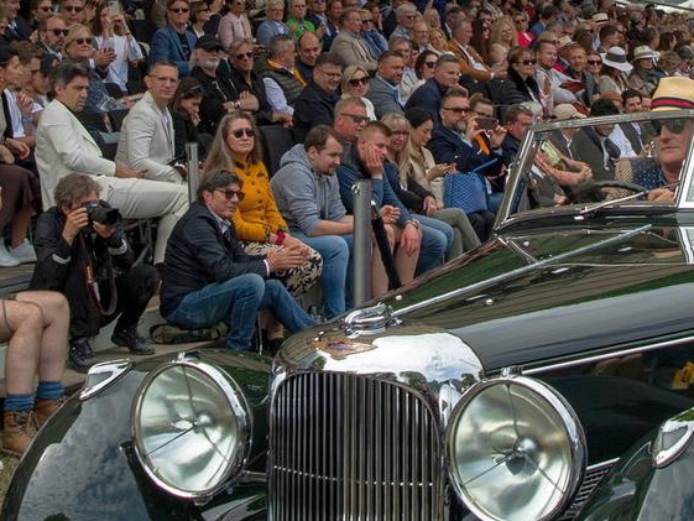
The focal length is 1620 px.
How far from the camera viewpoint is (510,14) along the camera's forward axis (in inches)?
842

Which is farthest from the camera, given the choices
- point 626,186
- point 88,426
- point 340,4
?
point 340,4

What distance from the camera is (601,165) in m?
5.59

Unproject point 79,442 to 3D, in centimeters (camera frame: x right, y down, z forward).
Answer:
(-69, 47, 420)

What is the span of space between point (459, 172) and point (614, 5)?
44.2 feet

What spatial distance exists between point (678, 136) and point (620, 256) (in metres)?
0.81

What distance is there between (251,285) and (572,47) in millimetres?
9165

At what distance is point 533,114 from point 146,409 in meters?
8.78

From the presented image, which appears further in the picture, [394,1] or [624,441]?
[394,1]

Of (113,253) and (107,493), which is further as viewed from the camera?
(113,253)

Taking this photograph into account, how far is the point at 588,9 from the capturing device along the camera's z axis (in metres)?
23.4

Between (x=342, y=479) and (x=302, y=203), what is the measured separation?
5.97 meters

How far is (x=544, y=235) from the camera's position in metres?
5.29

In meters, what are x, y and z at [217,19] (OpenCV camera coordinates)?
(-1.20, -2.23, 15.21)

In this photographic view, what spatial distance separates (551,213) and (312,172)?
4.35 metres

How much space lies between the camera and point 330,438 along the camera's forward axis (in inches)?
149

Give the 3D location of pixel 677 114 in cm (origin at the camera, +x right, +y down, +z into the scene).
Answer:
(110, -49, 542)

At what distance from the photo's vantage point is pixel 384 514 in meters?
3.70

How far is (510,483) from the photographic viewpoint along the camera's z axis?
11.8ft

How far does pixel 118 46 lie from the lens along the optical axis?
1357 cm

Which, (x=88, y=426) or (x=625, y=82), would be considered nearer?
(x=88, y=426)

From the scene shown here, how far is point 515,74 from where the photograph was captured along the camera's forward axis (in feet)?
51.0

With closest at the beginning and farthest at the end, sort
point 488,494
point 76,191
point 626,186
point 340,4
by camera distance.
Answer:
point 488,494 < point 626,186 < point 76,191 < point 340,4
